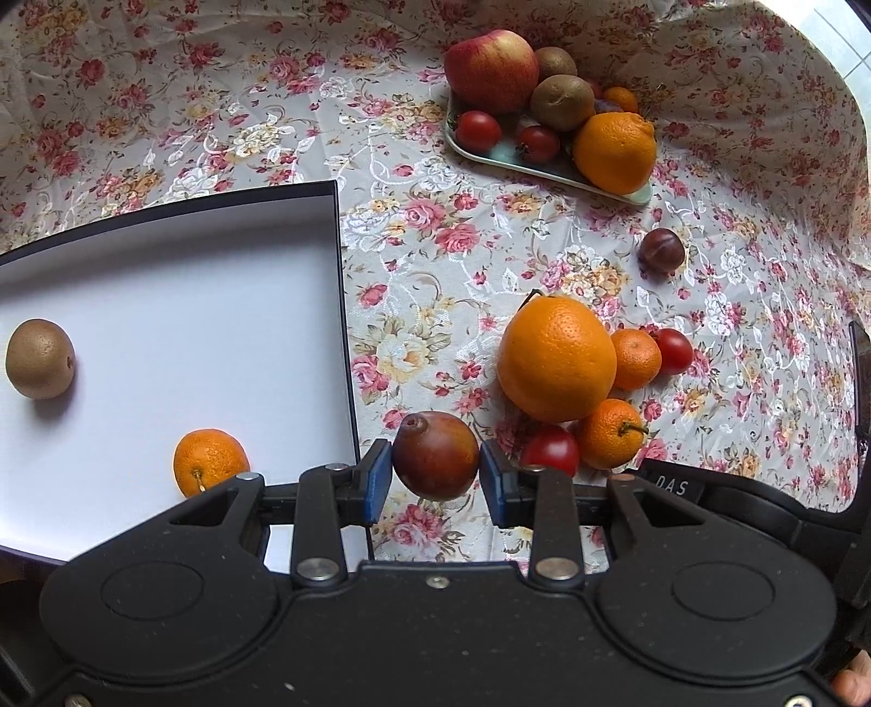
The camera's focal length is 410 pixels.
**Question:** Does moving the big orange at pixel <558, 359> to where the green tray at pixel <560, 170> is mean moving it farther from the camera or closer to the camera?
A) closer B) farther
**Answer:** B

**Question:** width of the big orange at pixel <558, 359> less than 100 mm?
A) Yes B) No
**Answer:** A

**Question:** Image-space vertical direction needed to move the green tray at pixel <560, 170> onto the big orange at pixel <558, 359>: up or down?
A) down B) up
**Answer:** A

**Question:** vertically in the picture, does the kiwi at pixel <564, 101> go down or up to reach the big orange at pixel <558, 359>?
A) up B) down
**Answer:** B

